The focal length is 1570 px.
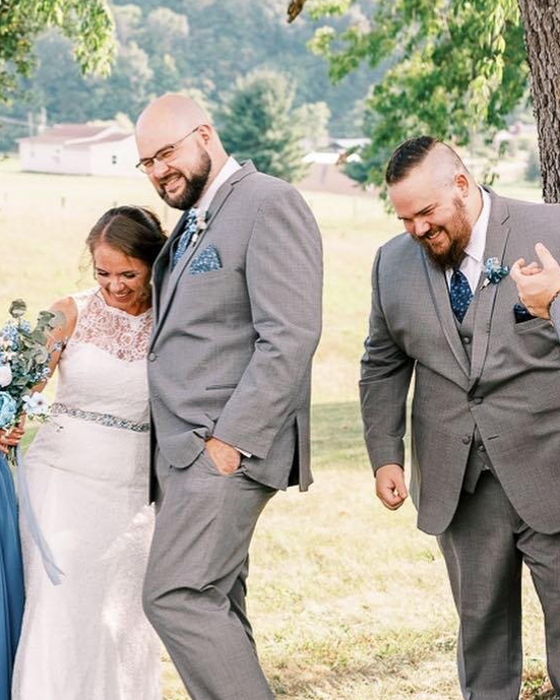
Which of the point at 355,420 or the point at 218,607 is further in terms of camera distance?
the point at 355,420

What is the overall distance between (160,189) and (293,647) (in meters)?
3.46

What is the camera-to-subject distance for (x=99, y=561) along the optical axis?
5.49m

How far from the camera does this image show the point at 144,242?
5.57 m

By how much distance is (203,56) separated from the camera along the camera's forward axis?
7698cm

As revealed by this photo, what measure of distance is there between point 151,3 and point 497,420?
7280cm

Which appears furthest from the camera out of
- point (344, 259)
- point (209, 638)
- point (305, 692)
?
point (344, 259)

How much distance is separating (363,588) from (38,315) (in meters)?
4.25

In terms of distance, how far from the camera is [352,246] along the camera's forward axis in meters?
43.5

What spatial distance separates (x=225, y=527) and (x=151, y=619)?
0.38 meters

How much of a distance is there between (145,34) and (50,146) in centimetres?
757

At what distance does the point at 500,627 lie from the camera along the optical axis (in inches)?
225

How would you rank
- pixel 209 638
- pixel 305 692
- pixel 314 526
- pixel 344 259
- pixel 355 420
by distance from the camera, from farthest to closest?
pixel 344 259
pixel 355 420
pixel 314 526
pixel 305 692
pixel 209 638

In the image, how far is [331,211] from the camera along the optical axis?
58.5 metres

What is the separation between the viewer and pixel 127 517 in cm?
556

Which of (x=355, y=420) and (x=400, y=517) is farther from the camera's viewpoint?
(x=355, y=420)

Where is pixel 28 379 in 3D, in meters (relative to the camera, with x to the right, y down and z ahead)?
(-0.88, 0.10, 5.42)

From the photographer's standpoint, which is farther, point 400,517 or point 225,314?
point 400,517

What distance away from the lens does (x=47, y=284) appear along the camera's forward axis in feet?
108

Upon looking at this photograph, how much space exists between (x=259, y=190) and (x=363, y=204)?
57.9 m

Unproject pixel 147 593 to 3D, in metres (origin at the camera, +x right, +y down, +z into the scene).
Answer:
(-0.42, 0.79, 5.00)

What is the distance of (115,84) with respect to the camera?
7714 cm

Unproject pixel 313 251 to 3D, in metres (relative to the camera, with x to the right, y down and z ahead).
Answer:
(0.10, -0.31, 5.00)
